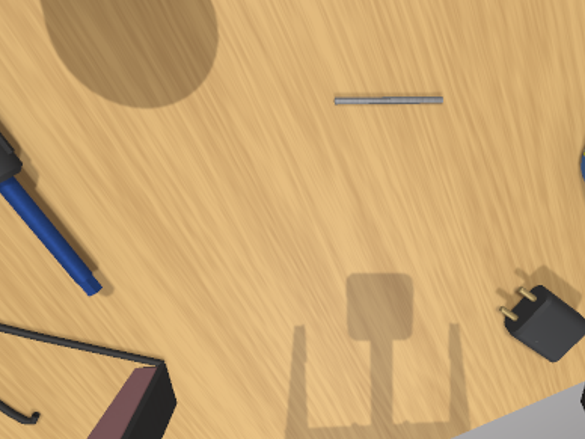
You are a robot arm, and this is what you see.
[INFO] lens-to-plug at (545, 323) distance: 32 cm
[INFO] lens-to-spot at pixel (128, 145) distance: 29 cm
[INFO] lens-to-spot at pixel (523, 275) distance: 33 cm
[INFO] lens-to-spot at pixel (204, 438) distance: 38 cm
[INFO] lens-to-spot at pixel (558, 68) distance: 27 cm
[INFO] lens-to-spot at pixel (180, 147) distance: 29 cm
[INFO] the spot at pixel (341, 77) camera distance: 28 cm
